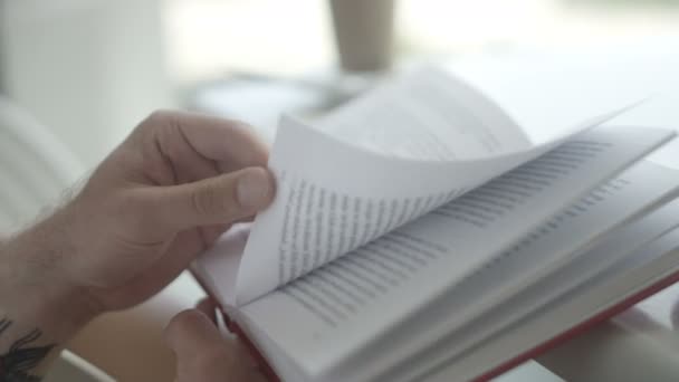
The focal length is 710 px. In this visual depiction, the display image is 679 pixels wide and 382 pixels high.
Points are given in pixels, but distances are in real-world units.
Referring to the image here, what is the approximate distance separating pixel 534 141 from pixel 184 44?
2.23m

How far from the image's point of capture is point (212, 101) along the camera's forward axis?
910 mm

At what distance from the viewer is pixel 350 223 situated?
41 cm

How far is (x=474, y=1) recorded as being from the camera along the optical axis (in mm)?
2475

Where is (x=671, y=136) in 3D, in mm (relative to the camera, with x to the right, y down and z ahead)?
(182, -30, 390)

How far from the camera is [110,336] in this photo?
563 mm

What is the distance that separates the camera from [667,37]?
2.75 ft

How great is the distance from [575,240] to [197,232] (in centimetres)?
30

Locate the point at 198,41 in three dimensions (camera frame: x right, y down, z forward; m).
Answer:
(-0.53, -0.56, 2.65)

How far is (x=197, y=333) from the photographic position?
42cm

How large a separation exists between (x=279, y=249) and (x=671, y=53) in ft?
1.78

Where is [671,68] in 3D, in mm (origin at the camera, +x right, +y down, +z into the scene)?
(323, -119, 689)

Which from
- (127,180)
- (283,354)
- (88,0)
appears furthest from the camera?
(88,0)

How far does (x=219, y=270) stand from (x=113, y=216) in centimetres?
8

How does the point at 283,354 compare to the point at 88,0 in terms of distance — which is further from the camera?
the point at 88,0

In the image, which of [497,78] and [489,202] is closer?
[489,202]

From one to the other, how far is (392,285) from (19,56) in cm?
129

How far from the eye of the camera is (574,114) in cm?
64

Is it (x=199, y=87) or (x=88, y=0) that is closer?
(x=199, y=87)

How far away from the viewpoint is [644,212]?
38cm

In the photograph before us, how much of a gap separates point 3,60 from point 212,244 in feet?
3.55

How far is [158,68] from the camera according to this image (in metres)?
1.68

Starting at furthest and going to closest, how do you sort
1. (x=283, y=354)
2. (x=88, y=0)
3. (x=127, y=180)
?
(x=88, y=0)
(x=127, y=180)
(x=283, y=354)
